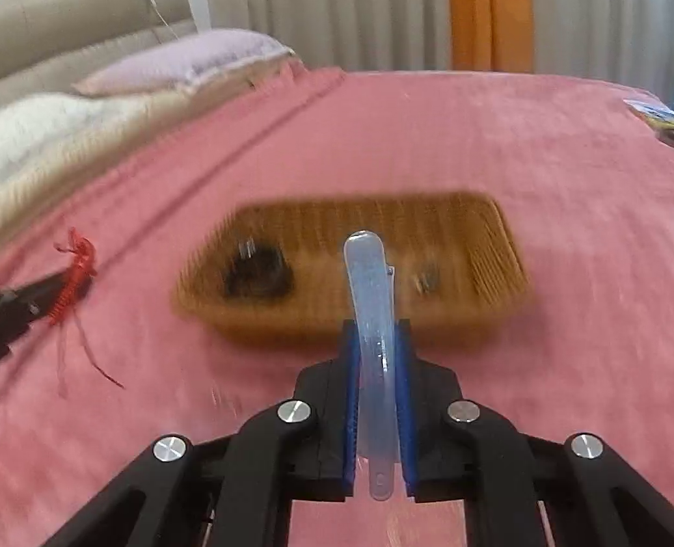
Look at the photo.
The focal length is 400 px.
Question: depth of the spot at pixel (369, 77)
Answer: The spot at pixel (369, 77) sits about 1284 millimeters away.

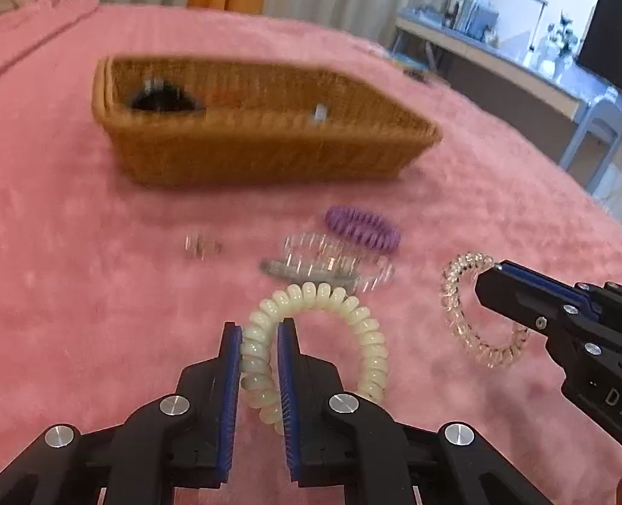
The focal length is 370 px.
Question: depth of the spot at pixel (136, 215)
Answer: The spot at pixel (136, 215) sits about 216 millimeters away.

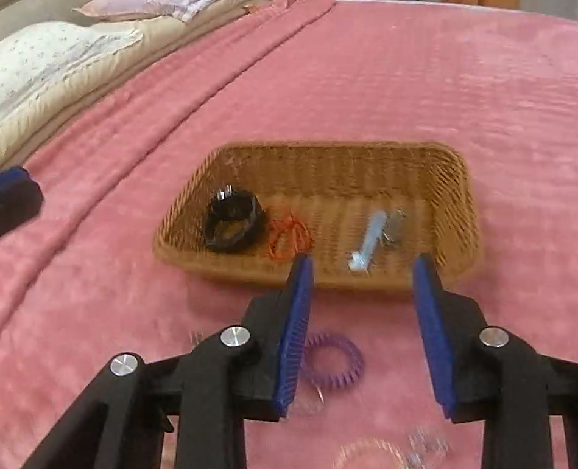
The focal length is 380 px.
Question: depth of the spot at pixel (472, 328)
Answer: The spot at pixel (472, 328) sits about 82 millimeters away.

